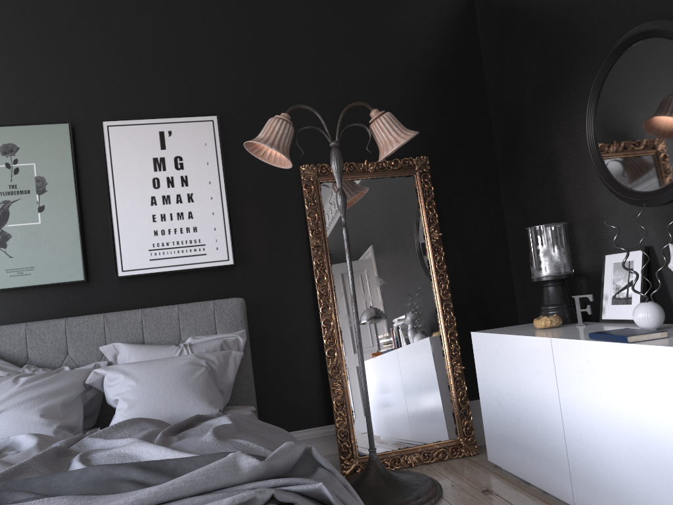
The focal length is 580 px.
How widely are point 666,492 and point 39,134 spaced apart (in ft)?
13.1

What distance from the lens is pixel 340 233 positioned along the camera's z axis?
4185mm

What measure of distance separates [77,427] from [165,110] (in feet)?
7.10

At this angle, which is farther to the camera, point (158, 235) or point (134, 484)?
point (158, 235)

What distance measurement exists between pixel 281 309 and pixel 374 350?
2.35 feet

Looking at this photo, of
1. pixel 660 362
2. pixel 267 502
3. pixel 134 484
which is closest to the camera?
pixel 267 502

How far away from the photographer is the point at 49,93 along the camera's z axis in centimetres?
391

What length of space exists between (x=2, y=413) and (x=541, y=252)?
10.4ft

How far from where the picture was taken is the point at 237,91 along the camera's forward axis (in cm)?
418

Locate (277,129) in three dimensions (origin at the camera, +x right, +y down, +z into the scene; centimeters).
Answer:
(-35, -80, 344)

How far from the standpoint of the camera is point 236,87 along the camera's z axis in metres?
4.18

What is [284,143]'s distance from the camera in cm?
346

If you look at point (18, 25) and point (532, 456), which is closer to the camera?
point (532, 456)

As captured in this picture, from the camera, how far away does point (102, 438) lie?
8.46 ft

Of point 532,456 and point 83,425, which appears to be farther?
point 83,425

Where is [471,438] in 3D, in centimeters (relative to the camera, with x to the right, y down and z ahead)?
(95, 123, 409)

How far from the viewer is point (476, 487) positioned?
3455 mm

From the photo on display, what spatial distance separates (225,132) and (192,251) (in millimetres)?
884

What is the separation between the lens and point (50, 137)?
3.84 m

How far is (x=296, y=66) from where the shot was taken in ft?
14.1

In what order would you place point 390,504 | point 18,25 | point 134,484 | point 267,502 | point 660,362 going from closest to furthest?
1. point 267,502
2. point 134,484
3. point 660,362
4. point 390,504
5. point 18,25

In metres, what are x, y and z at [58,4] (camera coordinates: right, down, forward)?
(-1.89, -1.76, 3.97)

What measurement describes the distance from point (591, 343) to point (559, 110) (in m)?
1.76
